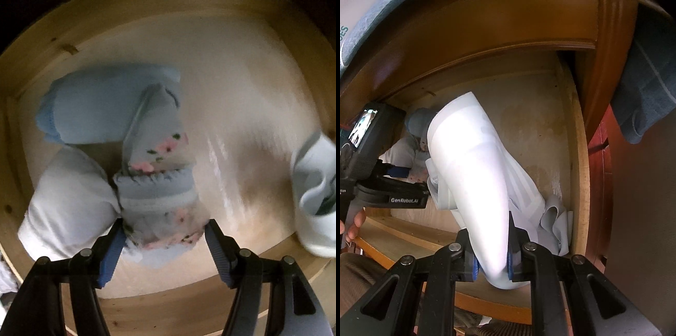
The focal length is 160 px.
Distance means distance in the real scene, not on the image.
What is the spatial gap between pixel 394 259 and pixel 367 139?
117 mm

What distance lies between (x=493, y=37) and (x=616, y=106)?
15.4 cm

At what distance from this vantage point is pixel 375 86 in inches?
4.61

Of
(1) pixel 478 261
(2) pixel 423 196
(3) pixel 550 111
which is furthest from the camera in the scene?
(3) pixel 550 111

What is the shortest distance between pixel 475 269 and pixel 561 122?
0.23 metres

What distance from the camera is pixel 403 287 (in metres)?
0.04

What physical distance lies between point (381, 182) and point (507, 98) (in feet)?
0.77

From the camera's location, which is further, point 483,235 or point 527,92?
point 527,92

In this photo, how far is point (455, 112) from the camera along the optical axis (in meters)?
0.09

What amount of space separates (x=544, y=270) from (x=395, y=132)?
39.4 centimetres

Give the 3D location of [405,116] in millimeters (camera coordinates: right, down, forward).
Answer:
(-248, -130, 319)

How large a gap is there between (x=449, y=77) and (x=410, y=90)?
4.08 inches

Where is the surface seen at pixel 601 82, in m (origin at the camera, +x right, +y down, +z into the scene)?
(0.094, -0.084, 0.120)

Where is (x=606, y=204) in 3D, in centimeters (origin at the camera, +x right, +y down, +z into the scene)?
(32.4, 11.5, 44.0)

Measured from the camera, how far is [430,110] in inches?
10.75

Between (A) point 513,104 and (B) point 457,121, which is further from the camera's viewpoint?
(A) point 513,104

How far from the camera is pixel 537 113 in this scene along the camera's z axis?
0.801ft

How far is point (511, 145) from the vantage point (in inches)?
9.58

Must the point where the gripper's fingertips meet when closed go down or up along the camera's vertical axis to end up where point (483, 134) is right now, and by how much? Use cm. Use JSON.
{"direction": "up", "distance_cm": 6.3}

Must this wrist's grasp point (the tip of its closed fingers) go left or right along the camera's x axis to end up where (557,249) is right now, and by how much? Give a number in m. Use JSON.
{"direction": "right", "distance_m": 0.071}

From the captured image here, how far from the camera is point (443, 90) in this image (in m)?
0.30

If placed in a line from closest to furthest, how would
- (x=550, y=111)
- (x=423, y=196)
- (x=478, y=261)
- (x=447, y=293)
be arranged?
(x=447, y=293), (x=478, y=261), (x=423, y=196), (x=550, y=111)

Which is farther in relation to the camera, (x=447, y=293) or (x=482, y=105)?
(x=482, y=105)

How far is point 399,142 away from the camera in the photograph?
25.7 centimetres

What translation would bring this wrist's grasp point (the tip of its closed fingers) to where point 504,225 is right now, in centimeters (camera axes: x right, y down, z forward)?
(0.9, -0.9, -3.9)

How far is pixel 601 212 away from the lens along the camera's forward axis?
44.3 centimetres

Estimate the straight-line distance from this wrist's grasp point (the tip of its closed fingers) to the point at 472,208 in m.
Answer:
0.05
